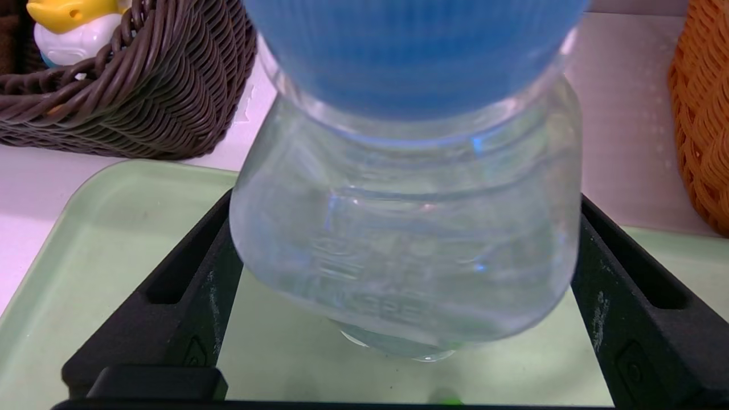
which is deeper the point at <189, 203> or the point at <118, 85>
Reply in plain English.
Checking the point at <189, 203> against the point at <118, 85>, the farther from the camera turns out to be the point at <189, 203>.
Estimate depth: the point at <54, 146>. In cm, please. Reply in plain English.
Looking through the camera, the point at <54, 146> is about 24.6 centimetres away.
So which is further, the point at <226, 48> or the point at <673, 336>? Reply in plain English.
Depth comparison of the point at <226, 48> and the point at <673, 336>: the farther is the point at <226, 48>.
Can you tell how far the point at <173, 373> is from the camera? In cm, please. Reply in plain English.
As far as I can tell, the point at <173, 373> is 6.2 centimetres from the camera.
